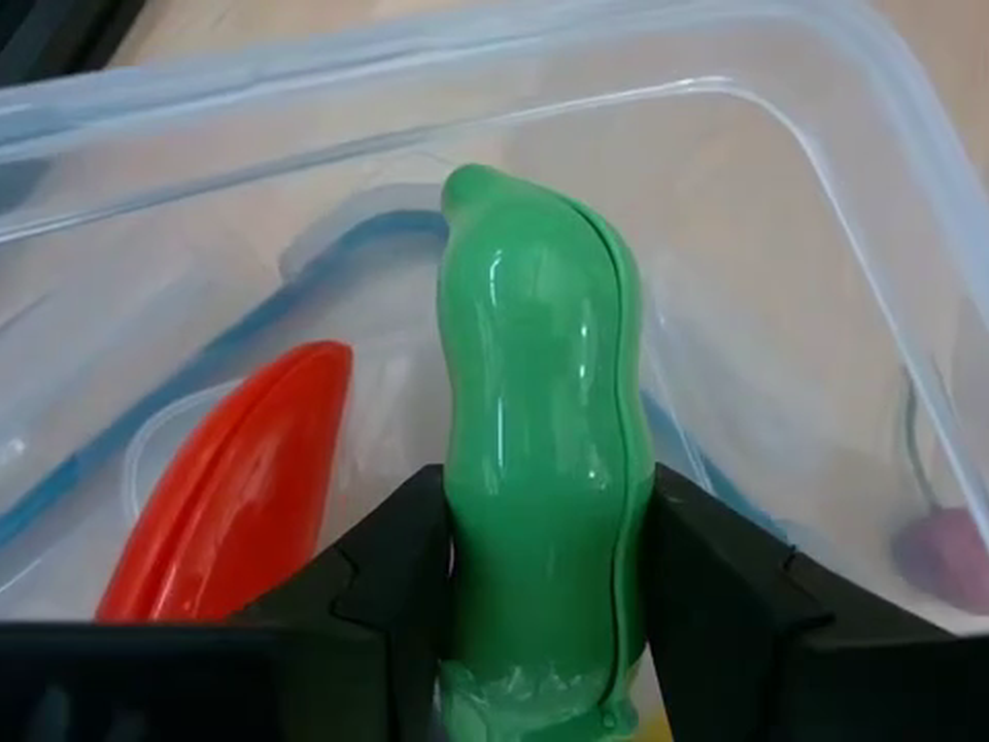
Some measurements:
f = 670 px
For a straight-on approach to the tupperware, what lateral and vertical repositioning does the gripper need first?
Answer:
Right: 13.0 centimeters; up: 0.9 centimeters.
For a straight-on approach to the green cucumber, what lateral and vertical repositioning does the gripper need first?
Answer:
Left: 0.3 centimeters; up: 2.6 centimeters.
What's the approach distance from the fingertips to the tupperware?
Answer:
8.9 centimeters.
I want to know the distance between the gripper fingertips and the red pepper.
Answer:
5.0 centimeters.
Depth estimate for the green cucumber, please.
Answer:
8.1 centimeters.
